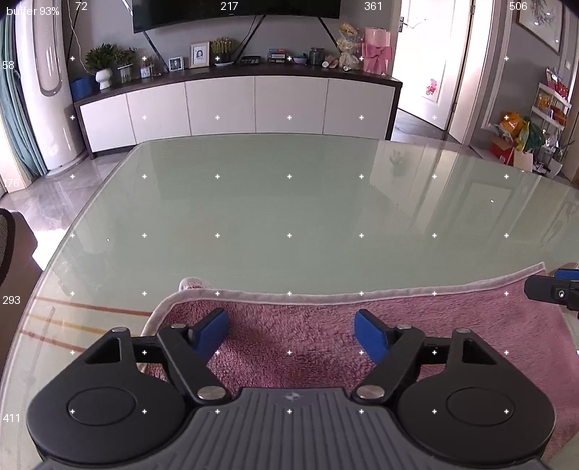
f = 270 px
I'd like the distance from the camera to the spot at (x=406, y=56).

The depth is 6.0 feet.

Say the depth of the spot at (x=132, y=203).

I'd estimate 0.9 feet.

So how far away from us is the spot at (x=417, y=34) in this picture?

Roughly 5.3 feet from the viewpoint.

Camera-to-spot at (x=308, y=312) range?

It's about 0.6 feet away.

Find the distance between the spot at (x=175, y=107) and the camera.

Estimated at 4.0 feet.

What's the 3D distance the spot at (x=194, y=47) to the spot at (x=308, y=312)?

Estimated: 5.7 feet.

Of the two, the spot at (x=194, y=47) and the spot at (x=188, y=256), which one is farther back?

Looks like the spot at (x=194, y=47).

